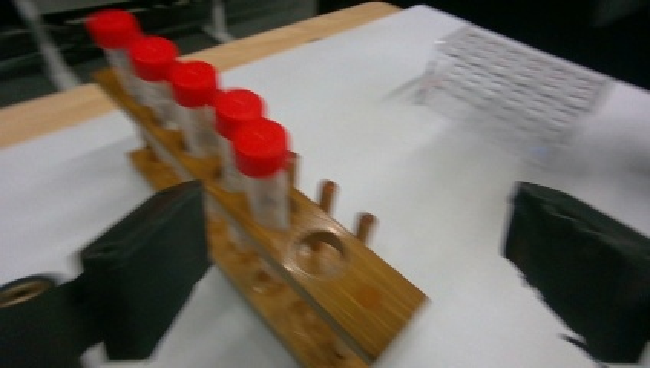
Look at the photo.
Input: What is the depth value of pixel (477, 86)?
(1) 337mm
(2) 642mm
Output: 1
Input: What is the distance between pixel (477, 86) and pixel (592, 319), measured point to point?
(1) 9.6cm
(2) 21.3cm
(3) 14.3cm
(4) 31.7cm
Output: 4
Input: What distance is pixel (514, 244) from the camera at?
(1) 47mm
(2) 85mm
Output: 2
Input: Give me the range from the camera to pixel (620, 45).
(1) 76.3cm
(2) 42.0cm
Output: 1
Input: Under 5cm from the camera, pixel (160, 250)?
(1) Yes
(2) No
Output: 2
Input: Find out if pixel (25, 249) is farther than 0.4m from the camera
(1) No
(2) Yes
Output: 1
